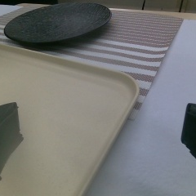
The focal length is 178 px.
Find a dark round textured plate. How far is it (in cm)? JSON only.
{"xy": [59, 20], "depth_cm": 36.9}
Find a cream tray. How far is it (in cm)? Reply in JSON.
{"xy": [12, 82], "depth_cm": 23.2}
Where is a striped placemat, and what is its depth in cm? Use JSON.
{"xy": [148, 45], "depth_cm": 26.7}
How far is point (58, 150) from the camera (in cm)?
15.2
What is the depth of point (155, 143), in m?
0.149
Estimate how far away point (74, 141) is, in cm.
15.7
